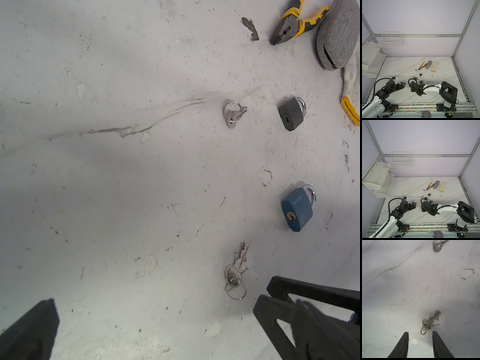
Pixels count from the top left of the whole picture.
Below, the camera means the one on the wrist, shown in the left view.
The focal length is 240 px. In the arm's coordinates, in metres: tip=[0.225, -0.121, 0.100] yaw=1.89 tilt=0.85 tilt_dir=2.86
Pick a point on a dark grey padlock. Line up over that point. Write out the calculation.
Dark grey padlock: pixel (292, 113)
Where the gripper would land: (108, 282)
Gap right in the picture ≈ 0.214 m
Gap up in the picture ≈ 0.163 m
Picture right, in the arm's axes = (cos(yaw), sin(yaw)) = (cos(1.89), sin(1.89)) = (-0.314, 0.949)
Picture up, in the arm's axes = (-sin(yaw), cos(yaw)) = (-0.949, -0.314)
Move = gap right × picture right + gap up × picture up = 0.214 × (-0.314, 0.949) + 0.163 × (-0.949, -0.314) = (-0.222, 0.152) m
Goal = tip + move = (0.225, -0.121) + (-0.222, 0.152) = (0.003, 0.031) m
Length of the move = √((-0.222)² + 0.152²) = 0.269 m
Already lined up (within 0.02 m)? 0.269 ≥ 0.02, so no
